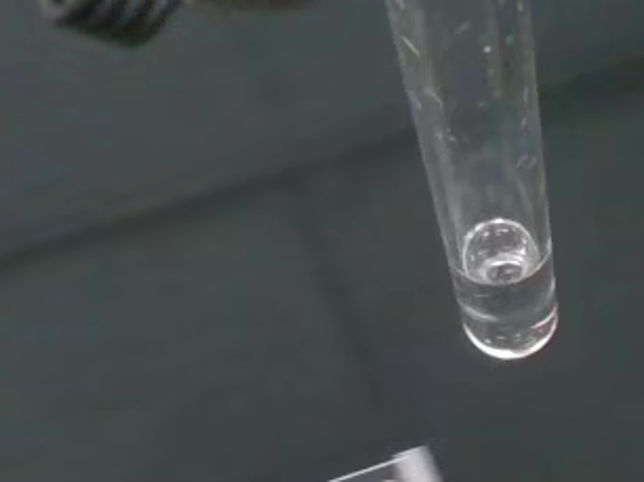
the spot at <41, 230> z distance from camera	54 centimeters
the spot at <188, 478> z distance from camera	46 centimeters
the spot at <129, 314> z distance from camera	51 centimeters
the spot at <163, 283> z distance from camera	52 centimeters
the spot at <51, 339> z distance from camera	51 centimeters
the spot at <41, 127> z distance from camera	58 centimeters
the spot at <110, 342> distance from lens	50 centimeters
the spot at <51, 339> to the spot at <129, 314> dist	3 centimeters
